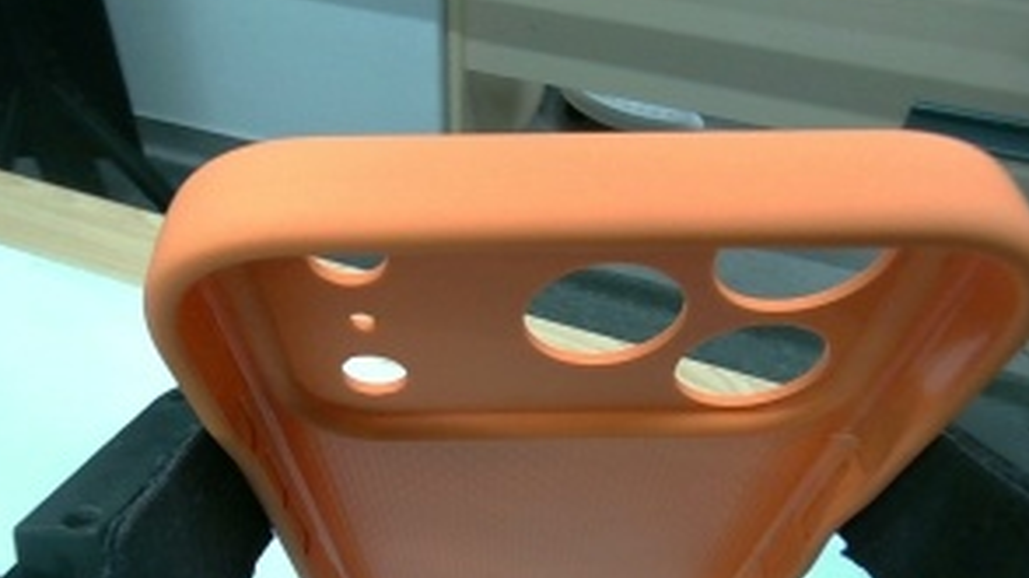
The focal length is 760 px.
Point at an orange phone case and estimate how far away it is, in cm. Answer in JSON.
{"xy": [589, 453], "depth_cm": 8.7}
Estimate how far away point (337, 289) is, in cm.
6.8
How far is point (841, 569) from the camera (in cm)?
34.9
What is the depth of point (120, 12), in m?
1.542
